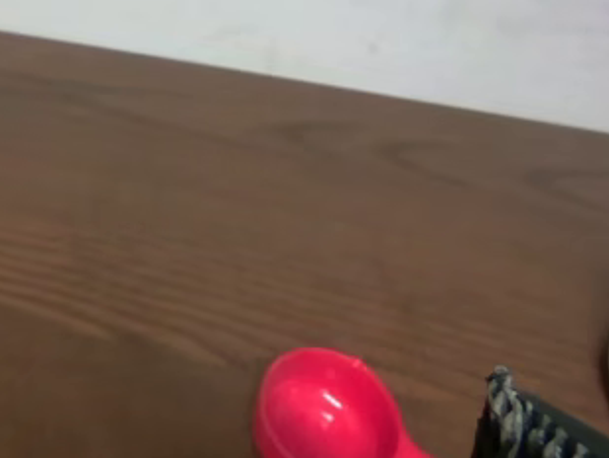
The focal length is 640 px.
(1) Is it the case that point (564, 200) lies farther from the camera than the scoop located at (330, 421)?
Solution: Yep
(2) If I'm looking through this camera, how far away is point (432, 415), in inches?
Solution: Approximately 13.5 inches
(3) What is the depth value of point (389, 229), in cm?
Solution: Approximately 45.8 centimetres
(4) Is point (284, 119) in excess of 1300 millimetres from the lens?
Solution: Nope
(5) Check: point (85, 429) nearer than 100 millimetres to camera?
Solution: Nope
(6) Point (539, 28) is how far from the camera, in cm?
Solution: Approximately 58.1 centimetres
